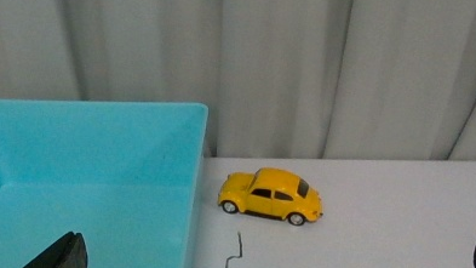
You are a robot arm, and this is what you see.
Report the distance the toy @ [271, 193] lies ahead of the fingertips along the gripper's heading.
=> I'd say 30.3 cm.
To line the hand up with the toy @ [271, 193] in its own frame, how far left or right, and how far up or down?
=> The gripper should go 3.3 cm to the right and 21.7 cm down.
